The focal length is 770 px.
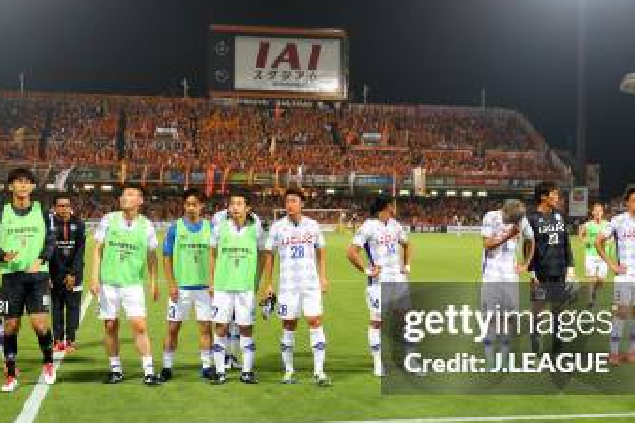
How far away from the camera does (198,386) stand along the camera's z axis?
8.40 m

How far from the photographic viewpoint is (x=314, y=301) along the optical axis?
336 inches

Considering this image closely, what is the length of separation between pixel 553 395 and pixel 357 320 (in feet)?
20.6

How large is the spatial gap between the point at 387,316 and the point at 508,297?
1.52 metres

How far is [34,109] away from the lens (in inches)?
2871

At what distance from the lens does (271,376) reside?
902 centimetres

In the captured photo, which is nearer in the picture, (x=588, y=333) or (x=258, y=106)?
(x=588, y=333)

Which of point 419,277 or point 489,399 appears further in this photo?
point 419,277

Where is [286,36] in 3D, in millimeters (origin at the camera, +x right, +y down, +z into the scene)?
(-2836, -15768, 69365)

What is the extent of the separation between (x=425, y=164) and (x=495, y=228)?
65580mm

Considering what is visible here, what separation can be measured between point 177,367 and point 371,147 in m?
66.4

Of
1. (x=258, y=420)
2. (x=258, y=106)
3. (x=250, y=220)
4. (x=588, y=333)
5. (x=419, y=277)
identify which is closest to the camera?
(x=258, y=420)

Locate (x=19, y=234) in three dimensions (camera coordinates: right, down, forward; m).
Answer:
(-3.18, 0.24, 8.05)

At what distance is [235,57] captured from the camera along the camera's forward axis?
227ft

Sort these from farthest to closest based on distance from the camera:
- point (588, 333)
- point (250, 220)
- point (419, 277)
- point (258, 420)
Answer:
point (419, 277), point (588, 333), point (250, 220), point (258, 420)

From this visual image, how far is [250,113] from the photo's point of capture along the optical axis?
77.4 metres

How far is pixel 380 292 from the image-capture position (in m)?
9.39

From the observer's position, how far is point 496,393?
26.7 ft

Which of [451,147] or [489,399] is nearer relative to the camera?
[489,399]

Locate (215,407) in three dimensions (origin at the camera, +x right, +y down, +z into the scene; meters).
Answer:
(-1.01, 1.91, 7.49)

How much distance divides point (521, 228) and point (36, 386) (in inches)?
231

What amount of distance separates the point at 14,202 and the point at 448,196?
230ft

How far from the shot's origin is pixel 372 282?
31.1ft
